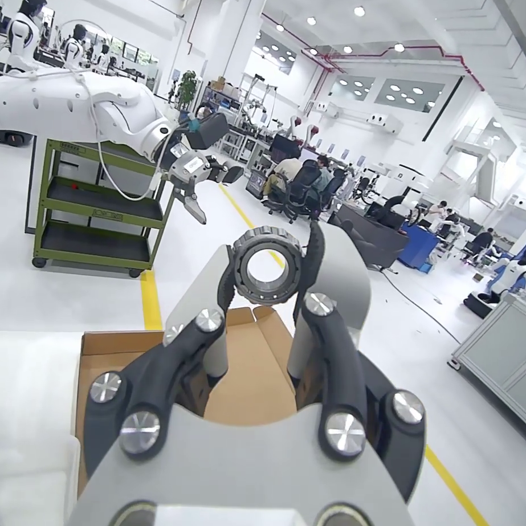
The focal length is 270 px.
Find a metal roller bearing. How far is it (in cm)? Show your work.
Position in the image: (267, 237)
Edge pixels: (265, 225), (271, 304)
Apparent size = sqrt((271 - 265)^2 + (304 - 225)^2) = 79 px
Real size: about 3.7 cm
Distance = focal length * real size / apparent size = 270 * 3.7 / 79 = 12.6 cm
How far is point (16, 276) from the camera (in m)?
1.35
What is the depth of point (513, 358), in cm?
199.5
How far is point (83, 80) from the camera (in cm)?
41.5
